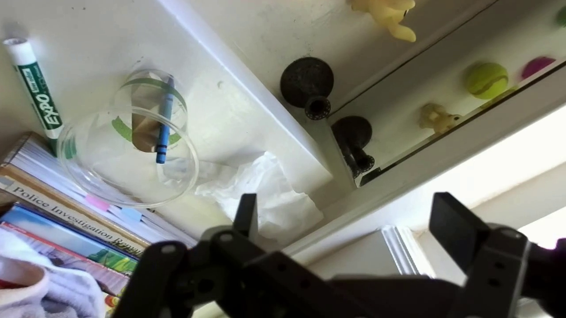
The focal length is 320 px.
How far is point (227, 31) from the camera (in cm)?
50.2
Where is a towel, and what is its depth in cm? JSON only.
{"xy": [47, 292], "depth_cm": 34.1}
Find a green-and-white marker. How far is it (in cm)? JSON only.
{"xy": [18, 47], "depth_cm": 26.1}
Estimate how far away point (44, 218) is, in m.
0.325
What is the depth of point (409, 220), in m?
0.379
